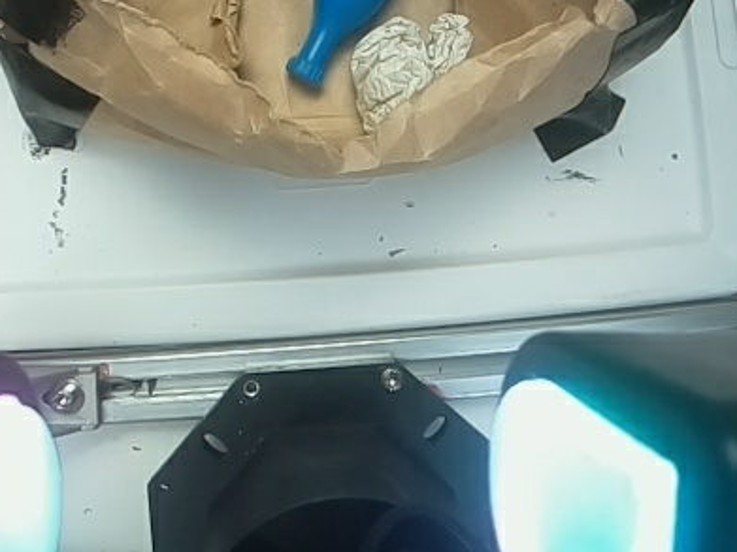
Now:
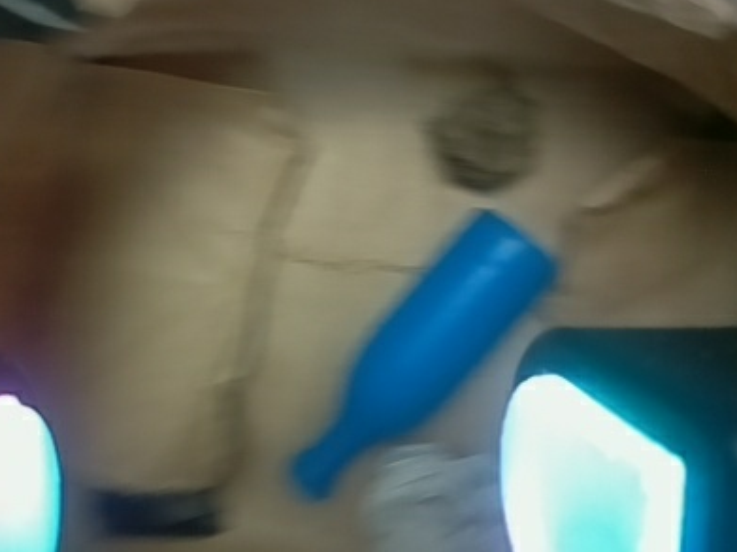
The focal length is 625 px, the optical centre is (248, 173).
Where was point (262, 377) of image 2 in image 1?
[250, 21]
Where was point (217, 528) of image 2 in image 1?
hidden
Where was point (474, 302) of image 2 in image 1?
out of view
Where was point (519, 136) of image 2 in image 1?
out of view
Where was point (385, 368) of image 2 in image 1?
out of view
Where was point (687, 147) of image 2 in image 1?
out of view
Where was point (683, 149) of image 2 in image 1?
out of view
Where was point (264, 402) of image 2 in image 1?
[255, 39]
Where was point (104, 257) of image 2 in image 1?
out of view
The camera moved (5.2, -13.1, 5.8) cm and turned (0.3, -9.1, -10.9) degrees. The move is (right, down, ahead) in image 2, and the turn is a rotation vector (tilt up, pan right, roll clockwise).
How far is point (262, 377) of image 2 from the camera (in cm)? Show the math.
Same point in image 1: (250, 21)
Lens distortion: small
With the camera's turn undone = (250, 21) rotated by (-0.3, 9.1, 10.9) degrees = (379, 35)
Shift in y = 35 - 377 = -342 px
Pixels from centre = 35 - 173 = -138 px
Depth = (focal length * move down - pixels from centre * move ahead) / shift = (625 * (-13.1) - (-138) * 5.8) / (-342) = (-8187.5 - (-800.4)) / (-342) = -7387.1 / (-342) = 21.6 cm
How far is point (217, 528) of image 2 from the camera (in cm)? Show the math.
Same point in image 1: hidden, so can't triangulate
Depth by eye ≈ 21.0 cm
